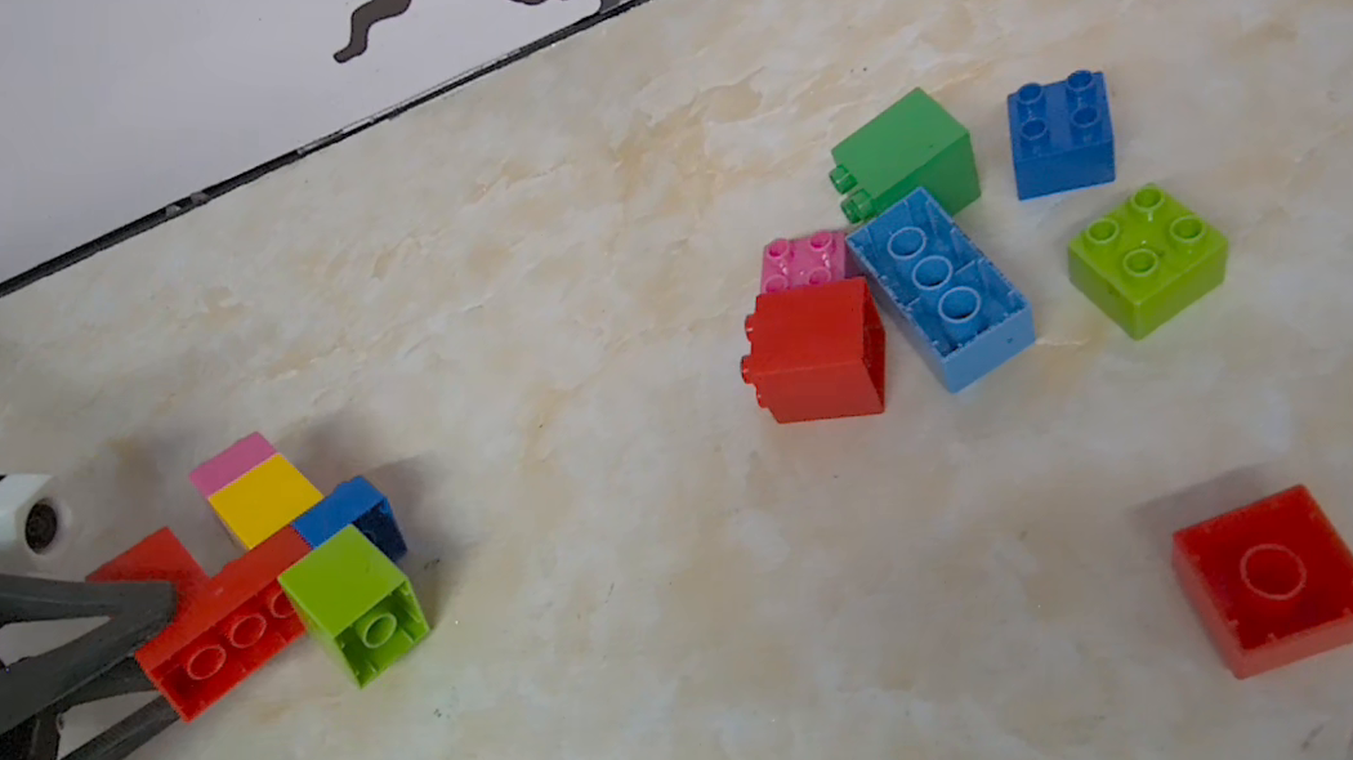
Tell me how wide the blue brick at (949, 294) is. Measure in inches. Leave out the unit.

1.4

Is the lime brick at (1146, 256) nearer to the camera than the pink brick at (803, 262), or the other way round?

lime brick

